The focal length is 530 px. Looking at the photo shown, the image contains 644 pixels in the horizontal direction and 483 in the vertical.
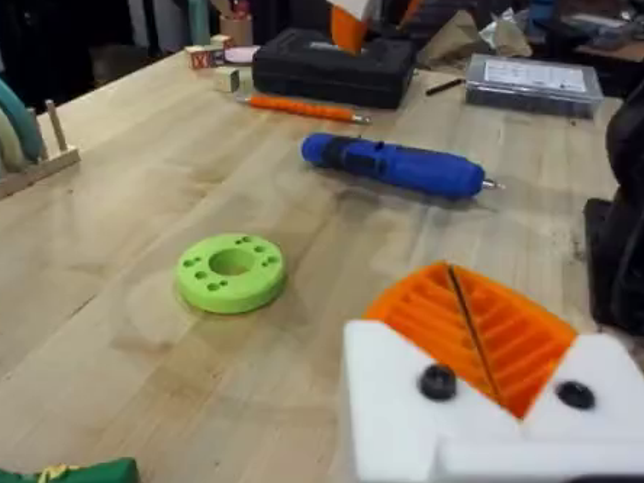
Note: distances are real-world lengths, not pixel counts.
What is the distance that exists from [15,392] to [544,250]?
45.1cm

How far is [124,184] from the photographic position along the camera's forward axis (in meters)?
0.575

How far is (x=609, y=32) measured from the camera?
1.488 meters

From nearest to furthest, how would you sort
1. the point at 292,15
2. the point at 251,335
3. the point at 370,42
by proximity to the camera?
1. the point at 251,335
2. the point at 370,42
3. the point at 292,15

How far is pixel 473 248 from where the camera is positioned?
0.499 metres

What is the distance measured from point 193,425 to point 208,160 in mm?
374

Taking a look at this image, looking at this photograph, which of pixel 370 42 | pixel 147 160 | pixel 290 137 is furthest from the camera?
pixel 370 42

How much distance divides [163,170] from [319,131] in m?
0.220

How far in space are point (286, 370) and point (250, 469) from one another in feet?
0.254

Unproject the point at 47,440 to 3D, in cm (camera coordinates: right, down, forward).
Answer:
(-16.7, 12.1, 31.8)

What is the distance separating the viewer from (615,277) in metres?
0.425

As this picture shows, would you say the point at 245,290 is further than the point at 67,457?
Yes

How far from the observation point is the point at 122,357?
1.225 ft

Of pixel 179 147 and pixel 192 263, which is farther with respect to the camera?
pixel 179 147

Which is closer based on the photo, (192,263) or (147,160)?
(192,263)

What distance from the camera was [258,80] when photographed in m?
0.812

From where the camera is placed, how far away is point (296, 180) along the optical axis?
1.961ft

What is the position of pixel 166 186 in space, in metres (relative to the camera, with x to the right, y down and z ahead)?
(-0.170, -0.060, 0.578)

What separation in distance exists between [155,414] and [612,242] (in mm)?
393

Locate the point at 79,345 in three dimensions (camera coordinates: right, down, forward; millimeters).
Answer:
(-176, 76, 381)

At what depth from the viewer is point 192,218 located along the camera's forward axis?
20.66 inches

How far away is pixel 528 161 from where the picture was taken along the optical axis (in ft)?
2.162

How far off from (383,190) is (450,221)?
8.6 cm
